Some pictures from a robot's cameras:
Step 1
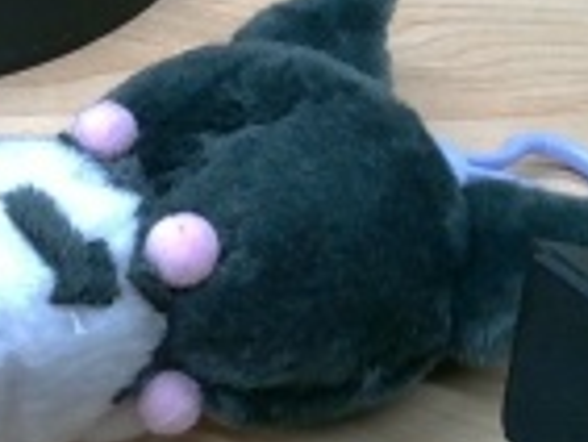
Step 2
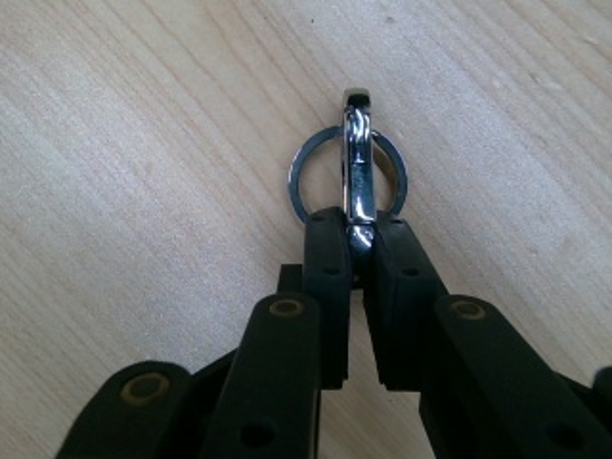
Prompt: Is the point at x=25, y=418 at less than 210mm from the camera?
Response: yep

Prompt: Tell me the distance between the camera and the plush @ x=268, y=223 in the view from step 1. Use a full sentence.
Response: The camera sees the plush @ x=268, y=223 in the view from step 1 at a depth of 133mm.

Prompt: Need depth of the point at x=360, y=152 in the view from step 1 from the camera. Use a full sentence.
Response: The z-distance from the camera to the point at x=360, y=152 in the view from step 1 is 141mm.

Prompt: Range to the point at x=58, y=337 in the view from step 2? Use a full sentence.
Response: The range from the camera to the point at x=58, y=337 in the view from step 2 is 112mm.

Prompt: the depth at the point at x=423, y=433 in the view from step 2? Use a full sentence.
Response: The camera's distance to the point at x=423, y=433 in the view from step 2 comes out to 114mm.

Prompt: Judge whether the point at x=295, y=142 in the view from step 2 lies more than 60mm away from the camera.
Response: yep

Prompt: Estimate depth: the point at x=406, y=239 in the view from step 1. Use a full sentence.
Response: The point at x=406, y=239 in the view from step 1 sits 141mm from the camera.

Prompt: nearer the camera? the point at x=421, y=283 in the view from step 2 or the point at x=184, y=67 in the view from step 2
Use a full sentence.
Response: Of the point at x=421, y=283 in the view from step 2 and the point at x=184, y=67 in the view from step 2, the shallower in depth is the point at x=421, y=283 in the view from step 2.

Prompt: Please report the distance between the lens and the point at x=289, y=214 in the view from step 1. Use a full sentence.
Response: The range from the camera to the point at x=289, y=214 in the view from step 1 is 134mm.

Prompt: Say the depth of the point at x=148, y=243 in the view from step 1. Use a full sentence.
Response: Along the camera's viewing axis, the point at x=148, y=243 in the view from step 1 is 129mm out.

